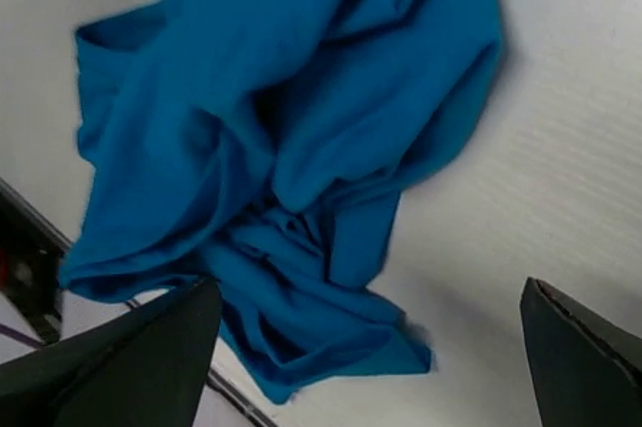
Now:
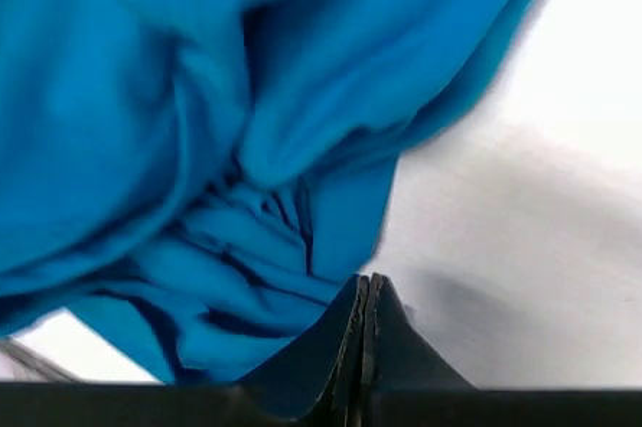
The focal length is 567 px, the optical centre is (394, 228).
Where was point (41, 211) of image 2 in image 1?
[136, 219]
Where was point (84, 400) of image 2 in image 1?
on the gripper
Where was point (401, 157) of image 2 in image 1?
[402, 192]
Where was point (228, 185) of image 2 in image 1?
[266, 207]
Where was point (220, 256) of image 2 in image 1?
[258, 260]
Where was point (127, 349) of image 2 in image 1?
hidden
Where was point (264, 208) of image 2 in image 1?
[290, 226]
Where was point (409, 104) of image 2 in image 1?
[381, 159]
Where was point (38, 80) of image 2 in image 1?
[137, 127]
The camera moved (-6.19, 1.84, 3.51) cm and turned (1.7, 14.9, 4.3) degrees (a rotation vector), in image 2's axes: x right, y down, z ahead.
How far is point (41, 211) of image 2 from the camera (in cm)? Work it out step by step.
Match in image 1: (136, 219)
Lens distortion: small
Corrected for the turn = (136, 219) rotated by (-1.7, -14.9, -4.3) degrees = (-71, 265)
Shift in x = -71 − 41 = -112 px
Pixels from centre = -71 − 394 = -465 px
Depth = (focal length × move right − pixels from centre × move ahead) ÷ shift = (567 × (-6.19) − (-465) × 3.51) ÷ (-112) = (-3509.73 − (-1632.15)) ÷ (-112) = -1877.58 ÷ (-112) = 16.8 cm
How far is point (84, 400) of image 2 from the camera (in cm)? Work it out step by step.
Match in image 1: it moves with the camera, so can't triangulate
Estimated depth ≈ 3.3 cm
